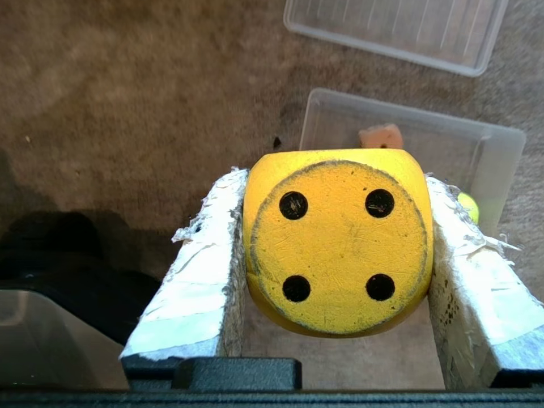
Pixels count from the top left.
the surface at 198,179 distance from the surface at 416,20 (metres): 0.37
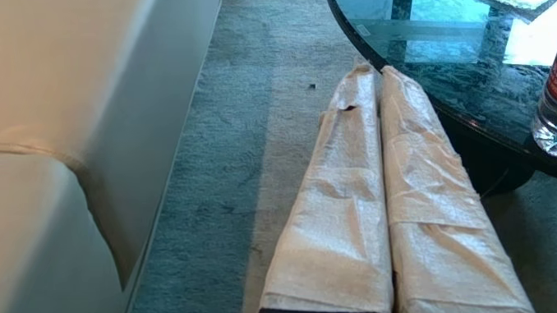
the surface at 236,176 distance from the sofa at 45,55 (metres): 0.50
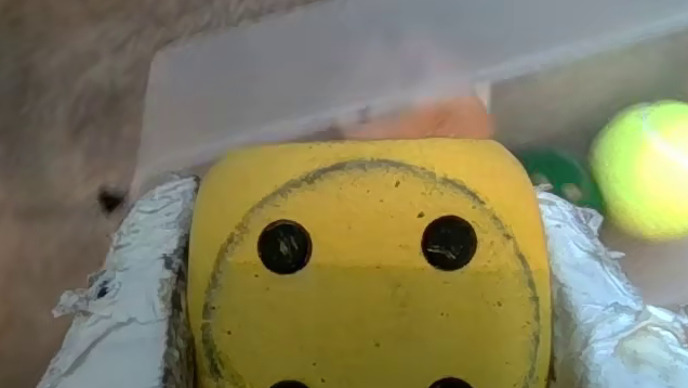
the surface at 517,11 distance from the surface at 686,205 (metres): 0.14
